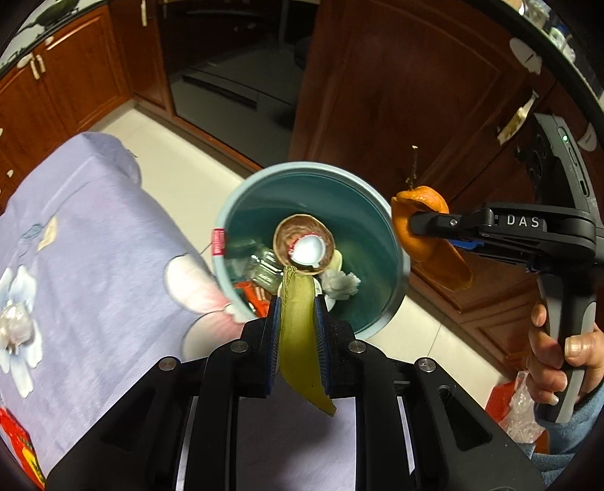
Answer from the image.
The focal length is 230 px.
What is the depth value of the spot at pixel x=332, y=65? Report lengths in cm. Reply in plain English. The scene depth at the spot at pixel x=332, y=65 is 31.4cm.
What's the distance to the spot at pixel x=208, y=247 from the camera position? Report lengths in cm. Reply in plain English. Measured from the camera, the spot at pixel x=208, y=247 is 69.2cm away.
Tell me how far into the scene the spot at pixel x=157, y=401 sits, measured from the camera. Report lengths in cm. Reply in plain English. Measured from the camera, the spot at pixel x=157, y=401 is 4.8cm away.
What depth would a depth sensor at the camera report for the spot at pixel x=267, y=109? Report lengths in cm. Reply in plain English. In camera coordinates, the spot at pixel x=267, y=109 has a depth of 49.5cm.
